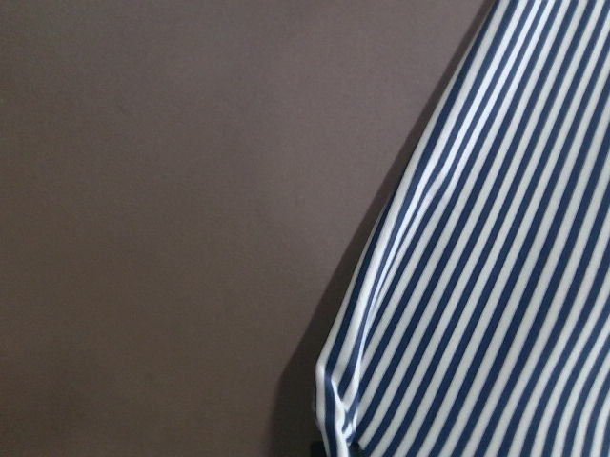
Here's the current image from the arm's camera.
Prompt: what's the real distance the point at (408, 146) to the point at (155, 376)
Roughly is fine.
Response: 12 centimeters

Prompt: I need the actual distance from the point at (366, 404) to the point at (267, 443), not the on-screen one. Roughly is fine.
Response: 4 centimeters

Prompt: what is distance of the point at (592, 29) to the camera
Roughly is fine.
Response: 17 centimeters

